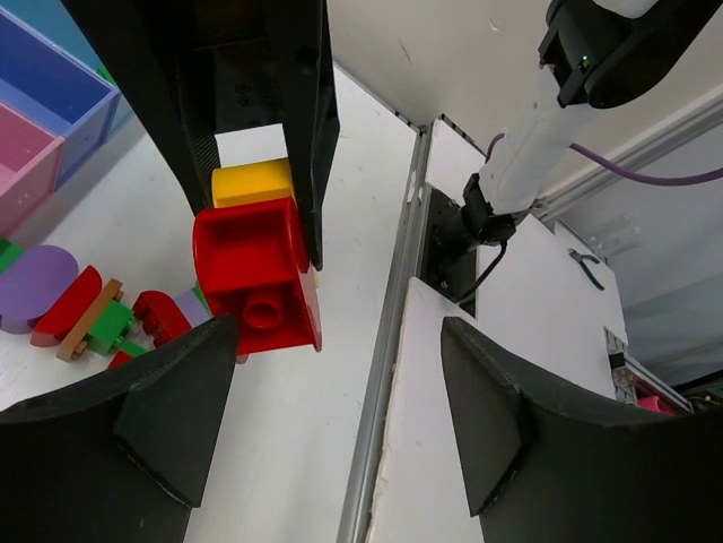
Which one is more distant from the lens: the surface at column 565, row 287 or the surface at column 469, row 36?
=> The surface at column 565, row 287.
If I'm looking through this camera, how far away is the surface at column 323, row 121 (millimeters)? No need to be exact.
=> 190 millimetres.
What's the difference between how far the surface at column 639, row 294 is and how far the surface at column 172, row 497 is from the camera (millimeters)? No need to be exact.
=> 1124 millimetres.
